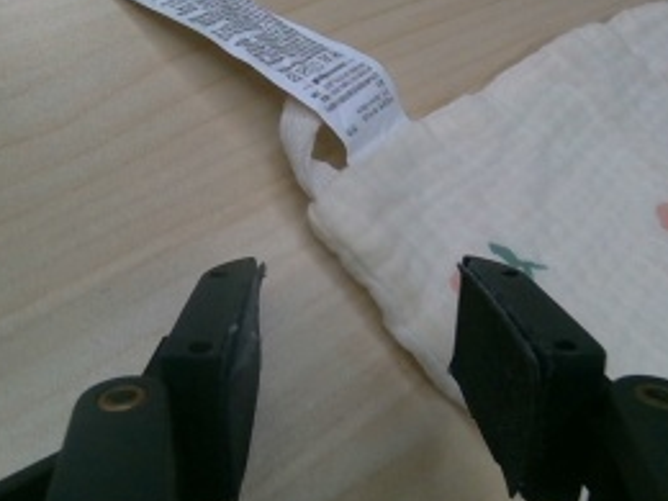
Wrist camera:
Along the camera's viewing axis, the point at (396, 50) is 172 mm out.
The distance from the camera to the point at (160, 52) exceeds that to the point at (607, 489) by 76 mm.
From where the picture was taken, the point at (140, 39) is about 144 mm away.
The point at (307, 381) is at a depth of 115 mm.
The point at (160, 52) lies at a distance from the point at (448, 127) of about 82 mm.
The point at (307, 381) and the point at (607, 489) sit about 61 mm from each other.
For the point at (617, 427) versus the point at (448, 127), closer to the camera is the point at (617, 427).
